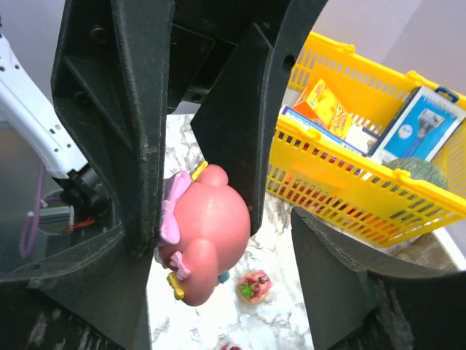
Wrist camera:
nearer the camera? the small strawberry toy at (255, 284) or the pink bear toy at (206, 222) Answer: pink bear toy
